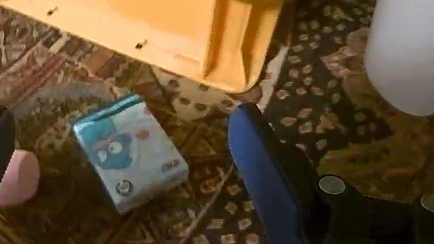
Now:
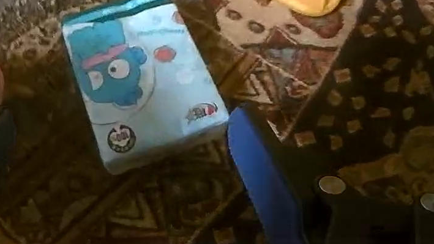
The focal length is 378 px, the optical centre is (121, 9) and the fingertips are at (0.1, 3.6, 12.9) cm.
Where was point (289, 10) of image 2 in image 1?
[222, 92]
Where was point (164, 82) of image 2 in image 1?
[145, 151]
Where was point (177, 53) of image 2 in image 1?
[150, 133]
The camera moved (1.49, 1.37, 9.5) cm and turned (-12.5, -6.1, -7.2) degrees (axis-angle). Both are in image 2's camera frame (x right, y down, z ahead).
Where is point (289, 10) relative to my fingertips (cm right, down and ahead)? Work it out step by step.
Match in image 1: (222, 92)
Lens distortion: too large to triangulate
Estimated depth ≈ 19.8 cm
Right of the camera ≈ 9.5 cm
Down from the camera ≈ 0.1 cm
Offset = (right, down, depth) - fingertips = (9.5, 0.1, 19.8) - (0.1, 3.6, 12.9) = (9.4, -3.5, 6.9) cm
Between the fingers? no
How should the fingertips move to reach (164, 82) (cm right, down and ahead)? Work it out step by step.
Match in image 1: (145, 151)
Lens distortion: too large to triangulate
Estimated depth ≈ 14.5 cm
Right of the camera = (x - centre x) · depth / focal length = (164 - 121) · 14.5 / 378 = 1.6 cm
Down from the camera = (y - centre y) · depth / focal length = (82 - 9) · 14.5 / 378 = 2.8 cm
Offset = (right, down, depth) - fingertips = (1.6, 2.8, 14.5) - (0.1, 3.6, 12.9) = (1.5, -0.8, 1.6) cm
Between the fingers? no
